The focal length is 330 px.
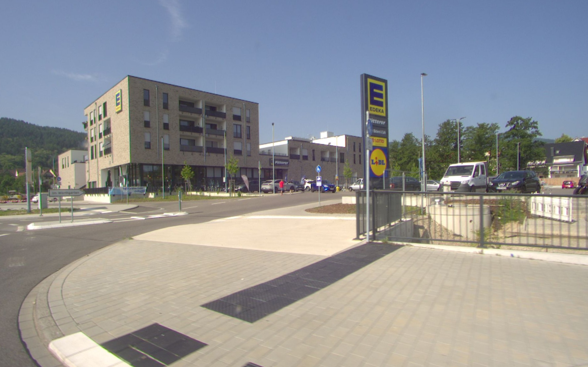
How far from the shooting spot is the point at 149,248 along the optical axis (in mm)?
8487

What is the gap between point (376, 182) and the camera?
73.9 feet

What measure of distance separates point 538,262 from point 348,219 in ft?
29.1

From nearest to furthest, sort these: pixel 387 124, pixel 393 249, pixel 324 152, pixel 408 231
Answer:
pixel 393 249
pixel 408 231
pixel 387 124
pixel 324 152

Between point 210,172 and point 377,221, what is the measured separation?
50.9 m

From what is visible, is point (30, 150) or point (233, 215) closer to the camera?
point (233, 215)

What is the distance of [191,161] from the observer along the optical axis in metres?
53.4

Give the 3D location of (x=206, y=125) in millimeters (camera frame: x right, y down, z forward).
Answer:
(-14976, -9524, 55630)

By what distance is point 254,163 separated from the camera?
206ft

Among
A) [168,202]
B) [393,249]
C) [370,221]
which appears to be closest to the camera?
[393,249]

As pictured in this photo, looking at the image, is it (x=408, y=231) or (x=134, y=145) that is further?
(x=134, y=145)

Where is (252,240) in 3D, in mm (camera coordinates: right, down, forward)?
(-1221, 1607, 9468)

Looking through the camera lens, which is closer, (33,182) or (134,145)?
(33,182)

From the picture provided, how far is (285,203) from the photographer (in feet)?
90.6

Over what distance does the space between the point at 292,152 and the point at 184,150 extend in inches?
1070

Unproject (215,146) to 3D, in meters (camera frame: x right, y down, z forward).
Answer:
(-14.52, -6.41, 59.54)

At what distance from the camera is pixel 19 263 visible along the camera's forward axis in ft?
23.8

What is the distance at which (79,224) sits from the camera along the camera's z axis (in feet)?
58.3

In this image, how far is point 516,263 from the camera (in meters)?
6.48

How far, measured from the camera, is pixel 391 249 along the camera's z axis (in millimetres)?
7525

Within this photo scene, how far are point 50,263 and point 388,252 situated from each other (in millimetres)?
7613

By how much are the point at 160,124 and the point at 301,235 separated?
45.9m

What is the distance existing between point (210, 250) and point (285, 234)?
10.9 feet
